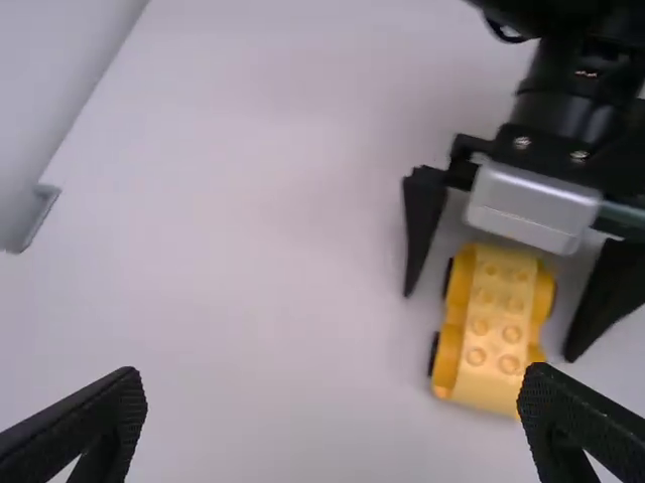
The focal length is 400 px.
> Grasp planning: width of the car at (494, 326)? Reply in plain English.
A gripper closing on the car at (494, 326) needs an opening of about 2.1 inches.
> What's the range from the camera to the car at (494, 326)? Reply in plain English.
In camera coordinates, the car at (494, 326) has a depth of 8.2 inches.
> What length does the car at (494, 326) have? Reply in plain English.
The actual length of the car at (494, 326) is close to 3.6 inches.
